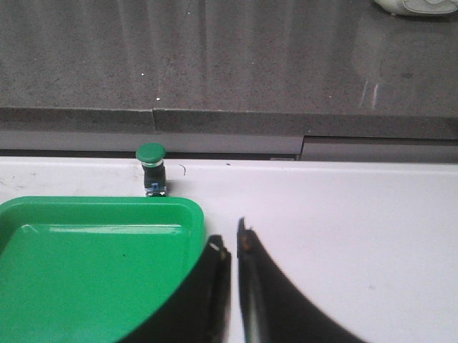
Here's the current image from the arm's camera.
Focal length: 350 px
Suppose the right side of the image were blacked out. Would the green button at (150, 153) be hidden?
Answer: no
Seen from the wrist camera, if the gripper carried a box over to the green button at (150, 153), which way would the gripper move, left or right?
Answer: left
